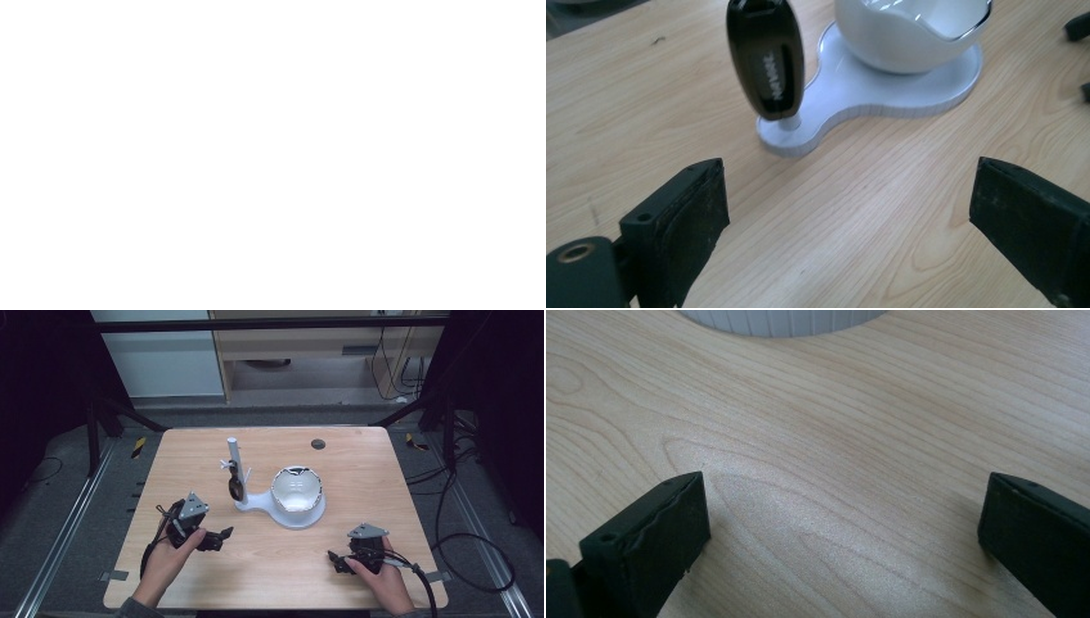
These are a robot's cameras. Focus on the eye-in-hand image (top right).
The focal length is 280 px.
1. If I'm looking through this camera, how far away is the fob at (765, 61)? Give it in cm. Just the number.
15.8
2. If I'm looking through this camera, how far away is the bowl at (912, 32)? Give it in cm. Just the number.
20.6
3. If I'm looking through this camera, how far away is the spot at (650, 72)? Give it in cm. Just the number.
31.1
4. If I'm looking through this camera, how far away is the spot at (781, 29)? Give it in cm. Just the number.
14.6
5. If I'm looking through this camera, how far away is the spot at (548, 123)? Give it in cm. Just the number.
27.5
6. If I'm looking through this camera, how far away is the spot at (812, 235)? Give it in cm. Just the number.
20.6
